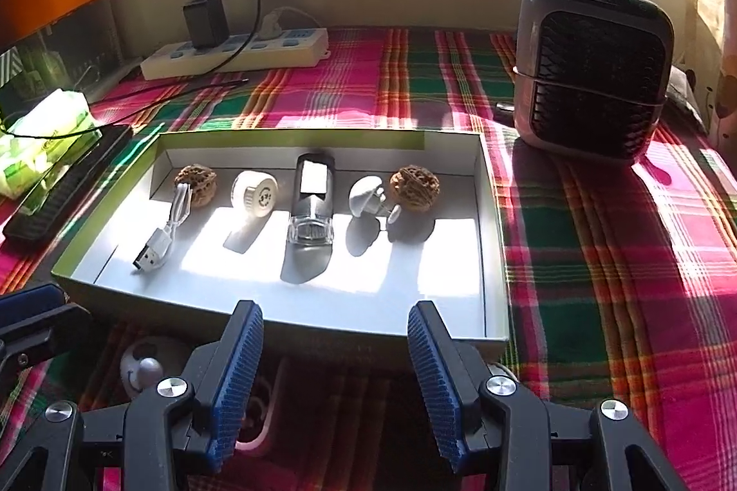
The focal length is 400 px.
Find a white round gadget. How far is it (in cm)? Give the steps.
Pixel: (254, 193)
Edge pixels: (250, 216), (258, 171)
Size in the image = √((258 - 250)² + (216 - 171)²) = 46 px
Physical size ≈ 2.8 cm
Depth = focal length · physical size / size in the image = 400 · 2.8 / 46 = 24.3 cm
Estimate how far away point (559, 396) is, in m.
0.147
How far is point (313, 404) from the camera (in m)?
0.164
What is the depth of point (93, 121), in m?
0.385
